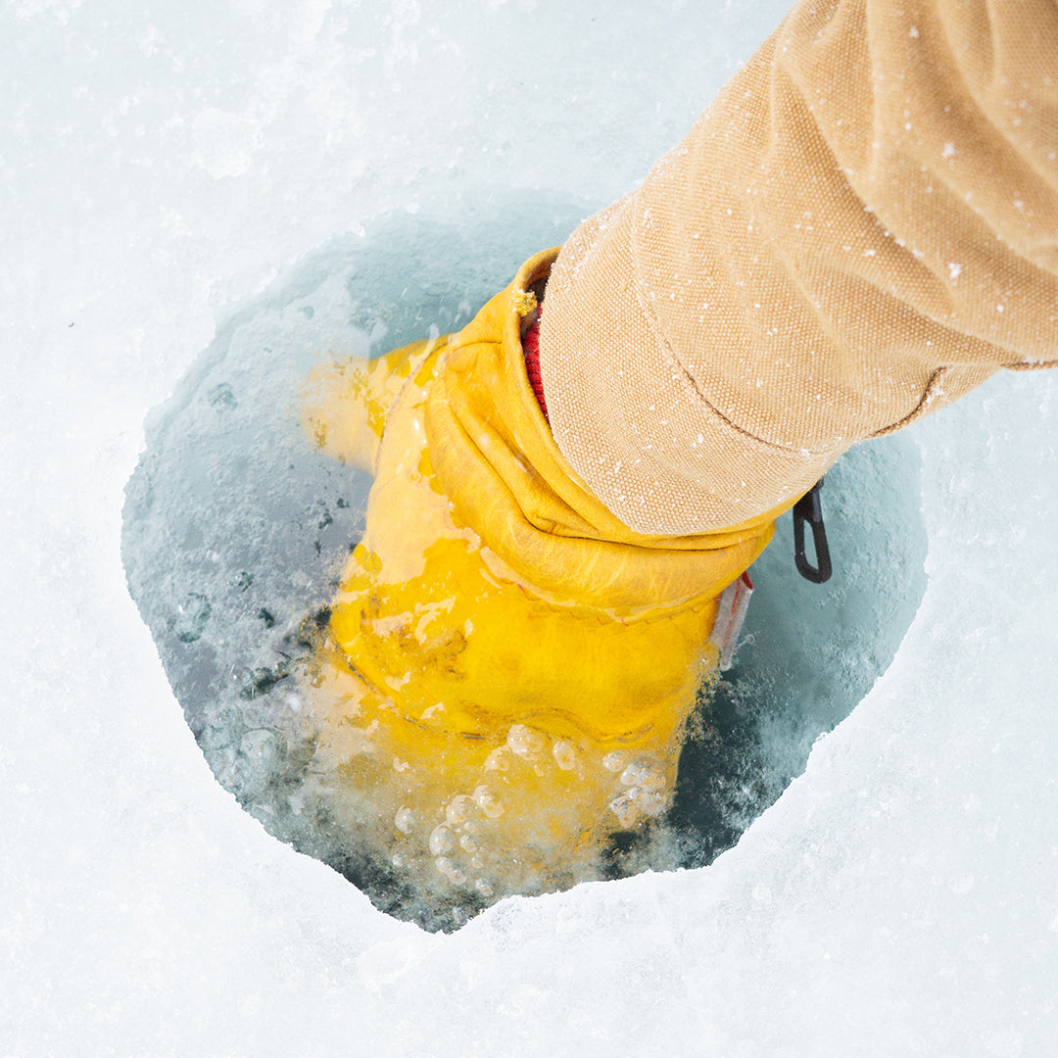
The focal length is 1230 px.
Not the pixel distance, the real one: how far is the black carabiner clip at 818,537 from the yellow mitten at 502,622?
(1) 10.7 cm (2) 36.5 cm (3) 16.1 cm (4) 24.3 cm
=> (1)
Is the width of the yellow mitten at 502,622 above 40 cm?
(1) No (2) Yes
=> (1)
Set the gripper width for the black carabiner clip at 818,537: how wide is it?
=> 1.0 cm
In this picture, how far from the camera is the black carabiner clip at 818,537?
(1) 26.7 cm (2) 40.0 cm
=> (2)
